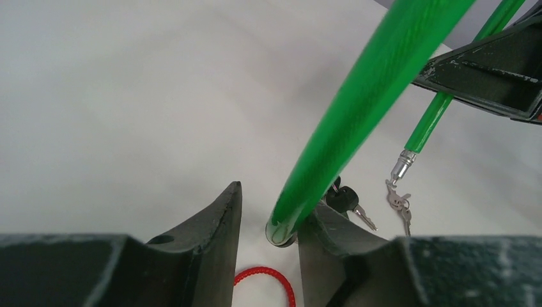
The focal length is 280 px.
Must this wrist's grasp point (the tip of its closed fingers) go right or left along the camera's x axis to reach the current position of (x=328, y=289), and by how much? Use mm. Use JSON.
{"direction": "right", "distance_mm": 19}

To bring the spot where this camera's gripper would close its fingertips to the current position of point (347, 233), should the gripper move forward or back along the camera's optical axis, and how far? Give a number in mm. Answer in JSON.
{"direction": "back", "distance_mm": 69}

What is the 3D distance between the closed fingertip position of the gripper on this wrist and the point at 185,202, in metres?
0.13

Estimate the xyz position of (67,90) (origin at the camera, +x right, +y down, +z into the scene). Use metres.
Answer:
(-0.212, -0.066, 0.280)

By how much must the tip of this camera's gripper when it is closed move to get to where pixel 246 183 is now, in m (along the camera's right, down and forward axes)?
(-0.024, 0.012, 0.121)

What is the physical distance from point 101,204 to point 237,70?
8.67 inches

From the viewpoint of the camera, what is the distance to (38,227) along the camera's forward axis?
0.21 m

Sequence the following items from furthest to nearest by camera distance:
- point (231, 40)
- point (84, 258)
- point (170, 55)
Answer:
point (231, 40) → point (170, 55) → point (84, 258)

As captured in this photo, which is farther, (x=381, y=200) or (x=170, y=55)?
(x=170, y=55)

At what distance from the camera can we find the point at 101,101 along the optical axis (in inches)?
11.15

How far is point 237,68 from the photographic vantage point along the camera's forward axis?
358mm

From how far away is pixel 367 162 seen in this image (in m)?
0.32

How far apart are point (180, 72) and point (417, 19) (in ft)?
1.04

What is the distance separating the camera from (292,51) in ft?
1.33

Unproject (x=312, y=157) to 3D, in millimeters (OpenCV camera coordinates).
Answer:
(12, 1, 82)

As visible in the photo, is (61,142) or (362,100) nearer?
(362,100)

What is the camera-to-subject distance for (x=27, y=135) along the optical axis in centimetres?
24.5

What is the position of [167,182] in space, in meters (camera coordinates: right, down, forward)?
(-0.097, 0.026, 0.252)

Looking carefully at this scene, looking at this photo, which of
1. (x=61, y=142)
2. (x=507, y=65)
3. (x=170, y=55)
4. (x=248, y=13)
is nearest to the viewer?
(x=507, y=65)

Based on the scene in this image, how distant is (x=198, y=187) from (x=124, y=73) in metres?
0.17

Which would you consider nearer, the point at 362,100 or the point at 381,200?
the point at 362,100

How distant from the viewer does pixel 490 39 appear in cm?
19.2

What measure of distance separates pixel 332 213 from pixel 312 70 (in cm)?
32.6

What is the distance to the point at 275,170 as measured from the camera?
0.29m

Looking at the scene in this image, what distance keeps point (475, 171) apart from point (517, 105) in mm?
205

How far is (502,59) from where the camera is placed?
192mm

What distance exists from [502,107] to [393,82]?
18.8cm
